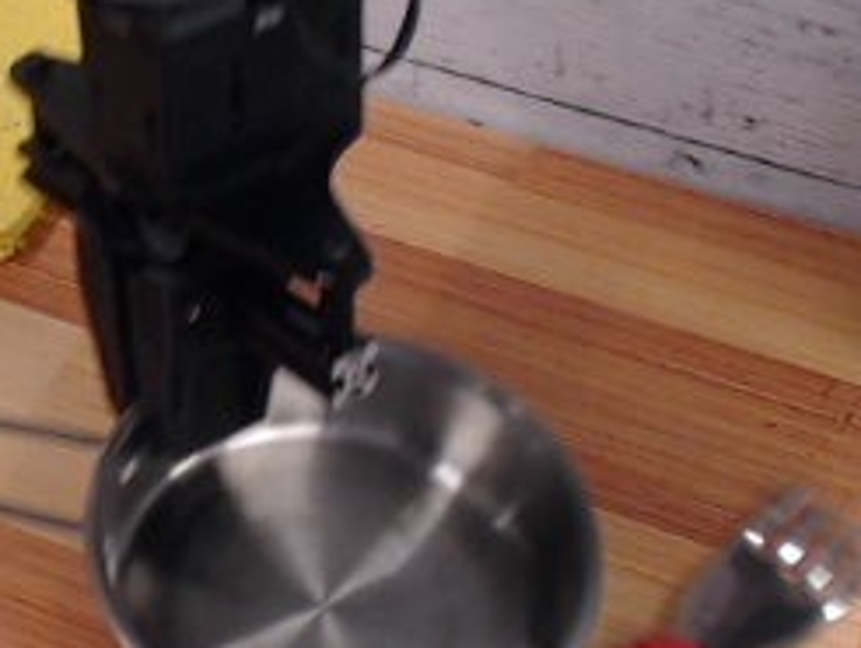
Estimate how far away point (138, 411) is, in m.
0.439
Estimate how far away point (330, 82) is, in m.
0.399
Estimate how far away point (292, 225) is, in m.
0.377
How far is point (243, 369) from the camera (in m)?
0.426
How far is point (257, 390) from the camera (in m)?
0.432
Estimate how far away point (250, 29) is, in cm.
38.0
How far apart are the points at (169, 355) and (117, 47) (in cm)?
6.1
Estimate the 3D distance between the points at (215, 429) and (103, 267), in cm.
4.1
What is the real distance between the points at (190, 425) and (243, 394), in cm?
1.8
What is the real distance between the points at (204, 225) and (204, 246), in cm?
0.5
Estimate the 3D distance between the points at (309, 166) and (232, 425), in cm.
6.4
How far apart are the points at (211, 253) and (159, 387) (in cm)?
3.4
